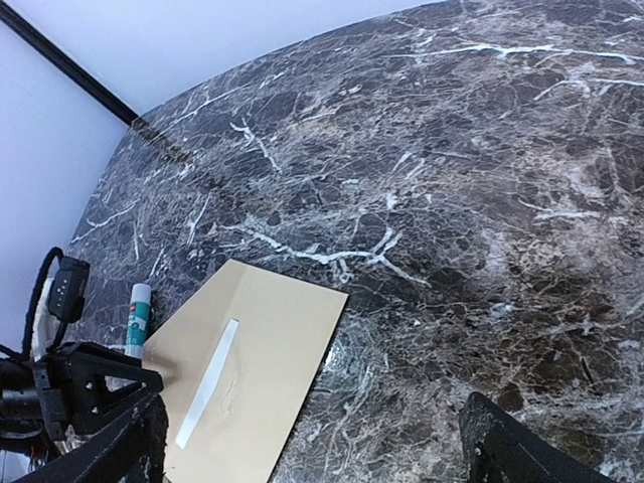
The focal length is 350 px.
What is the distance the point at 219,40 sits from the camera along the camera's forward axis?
54.5 centimetres

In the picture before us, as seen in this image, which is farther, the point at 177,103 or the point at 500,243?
the point at 177,103

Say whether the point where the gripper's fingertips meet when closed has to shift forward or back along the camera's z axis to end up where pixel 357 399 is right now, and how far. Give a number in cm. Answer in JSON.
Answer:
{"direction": "forward", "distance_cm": 11.6}

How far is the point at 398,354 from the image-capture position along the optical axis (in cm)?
21.1

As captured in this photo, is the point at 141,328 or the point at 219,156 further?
the point at 219,156

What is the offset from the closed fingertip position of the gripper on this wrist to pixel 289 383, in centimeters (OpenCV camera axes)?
(-1.8, 5.2, 14.5)

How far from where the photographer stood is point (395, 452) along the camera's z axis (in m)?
0.181

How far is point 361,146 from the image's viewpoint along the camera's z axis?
31.1 cm

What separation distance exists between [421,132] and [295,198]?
0.429ft

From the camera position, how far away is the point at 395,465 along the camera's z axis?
0.177 m

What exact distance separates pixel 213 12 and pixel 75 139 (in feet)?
1.569

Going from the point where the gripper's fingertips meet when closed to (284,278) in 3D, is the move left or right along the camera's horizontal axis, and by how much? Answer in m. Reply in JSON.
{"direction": "left", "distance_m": 0.024}

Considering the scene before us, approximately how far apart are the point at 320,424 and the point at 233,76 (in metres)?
0.549

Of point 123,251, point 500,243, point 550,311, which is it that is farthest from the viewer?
point 123,251

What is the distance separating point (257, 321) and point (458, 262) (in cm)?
16.5

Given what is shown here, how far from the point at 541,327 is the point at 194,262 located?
12.87 inches

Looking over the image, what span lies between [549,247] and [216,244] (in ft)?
0.994

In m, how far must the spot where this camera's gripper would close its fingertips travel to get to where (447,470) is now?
0.131

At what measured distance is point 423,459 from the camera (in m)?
0.171

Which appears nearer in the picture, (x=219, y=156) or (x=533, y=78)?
(x=533, y=78)

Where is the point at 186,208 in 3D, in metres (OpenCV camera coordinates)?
(-0.160, -0.043, 0.417)

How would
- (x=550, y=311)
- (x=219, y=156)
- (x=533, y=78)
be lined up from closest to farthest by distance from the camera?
(x=550, y=311) → (x=533, y=78) → (x=219, y=156)

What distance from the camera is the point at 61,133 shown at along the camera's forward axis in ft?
2.143

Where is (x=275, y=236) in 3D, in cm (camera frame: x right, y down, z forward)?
(-3.4, -0.5, 31.4)

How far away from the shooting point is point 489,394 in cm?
17.1

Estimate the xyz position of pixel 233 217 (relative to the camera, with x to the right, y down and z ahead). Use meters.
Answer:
(-0.083, -0.026, 0.358)

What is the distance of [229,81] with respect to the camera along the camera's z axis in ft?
1.793
